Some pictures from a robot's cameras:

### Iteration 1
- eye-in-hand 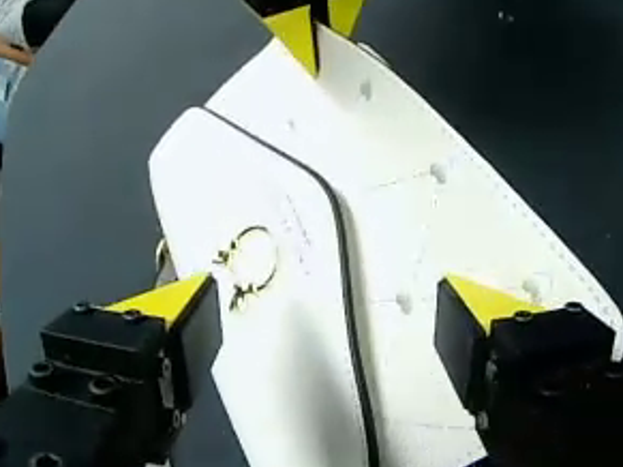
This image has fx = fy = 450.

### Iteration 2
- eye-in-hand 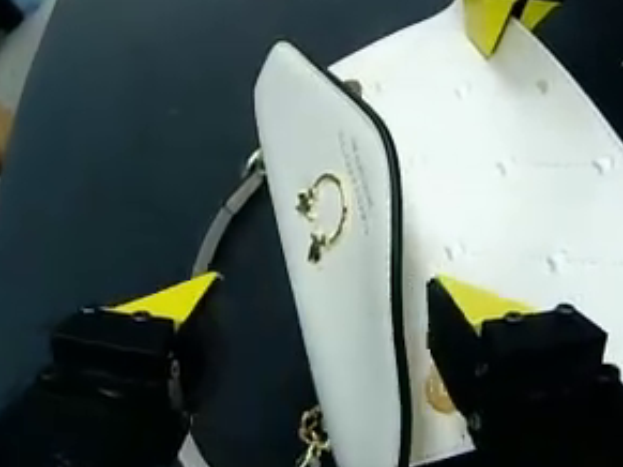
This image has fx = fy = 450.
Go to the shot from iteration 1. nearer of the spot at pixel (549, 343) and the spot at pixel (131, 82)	the spot at pixel (549, 343)
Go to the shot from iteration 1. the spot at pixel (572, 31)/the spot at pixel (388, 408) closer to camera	the spot at pixel (388, 408)
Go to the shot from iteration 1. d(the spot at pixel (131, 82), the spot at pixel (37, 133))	22.2cm
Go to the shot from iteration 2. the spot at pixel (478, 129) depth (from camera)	18.2cm
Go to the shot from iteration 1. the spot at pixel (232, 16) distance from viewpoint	31.8cm
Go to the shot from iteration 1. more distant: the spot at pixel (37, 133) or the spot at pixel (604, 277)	the spot at pixel (37, 133)
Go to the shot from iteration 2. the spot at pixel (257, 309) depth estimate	25.0cm
